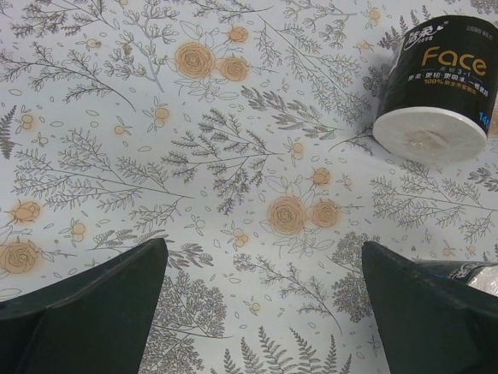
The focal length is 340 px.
fingers to the black-wrapped paper towel roll seen at <437, 104> forward along the tool axis: 16.4 cm
the black-wrapped paper towel roll seen at <437, 104> lateral position vs fingertips: 14.4 cm to the right
